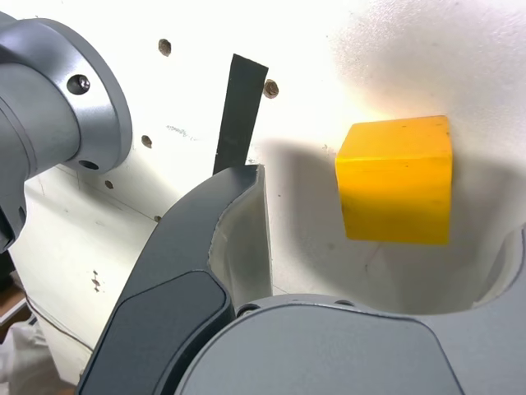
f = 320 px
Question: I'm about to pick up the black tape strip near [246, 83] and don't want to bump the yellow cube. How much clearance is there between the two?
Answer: Around 5 centimeters

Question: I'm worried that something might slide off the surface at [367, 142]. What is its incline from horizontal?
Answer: Around 89 deg

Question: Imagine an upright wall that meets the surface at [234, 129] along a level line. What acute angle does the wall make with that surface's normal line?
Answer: Around 1 deg

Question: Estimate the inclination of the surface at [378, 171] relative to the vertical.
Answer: Around 88 deg

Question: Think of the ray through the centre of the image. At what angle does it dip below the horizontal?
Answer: Around 49 deg

